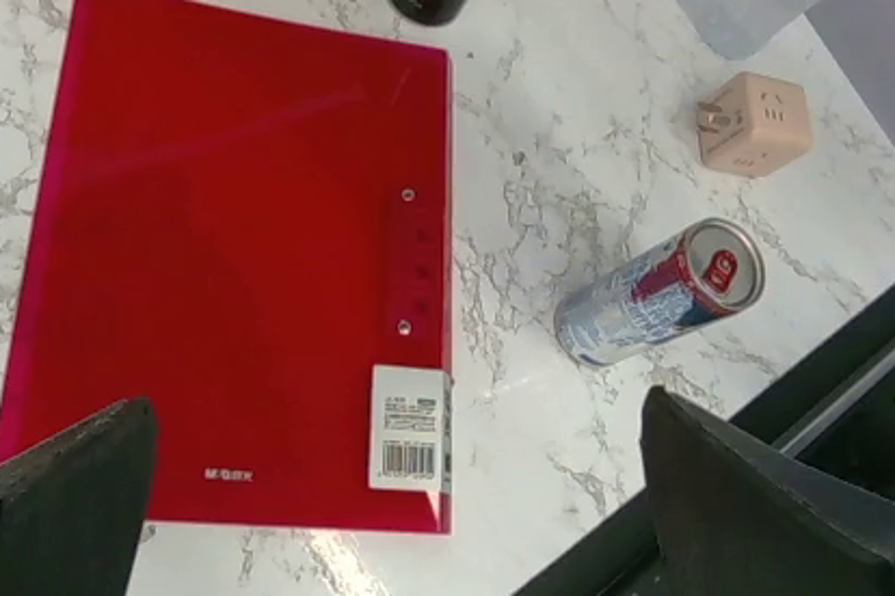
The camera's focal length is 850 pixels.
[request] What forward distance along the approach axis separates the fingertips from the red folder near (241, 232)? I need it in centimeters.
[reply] ~26.6 centimeters
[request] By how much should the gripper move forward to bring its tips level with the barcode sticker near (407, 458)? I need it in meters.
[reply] ~0.157 meters
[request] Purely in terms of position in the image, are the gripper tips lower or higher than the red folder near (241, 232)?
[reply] Lower
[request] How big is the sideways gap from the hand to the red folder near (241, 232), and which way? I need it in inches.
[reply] Left: 3.6 inches
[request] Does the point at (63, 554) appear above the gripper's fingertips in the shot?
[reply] No
